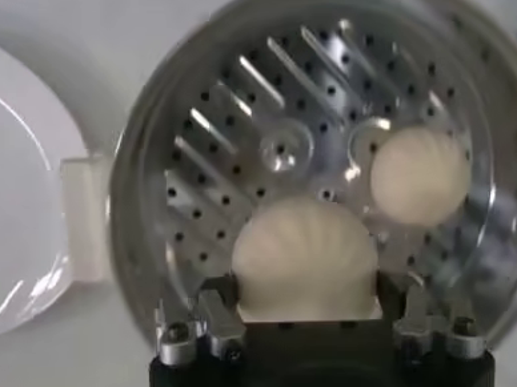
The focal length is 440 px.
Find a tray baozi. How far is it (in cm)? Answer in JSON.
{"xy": [421, 173], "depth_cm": 31.1}
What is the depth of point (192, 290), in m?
0.351
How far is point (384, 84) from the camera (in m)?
0.335
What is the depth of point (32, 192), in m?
0.446
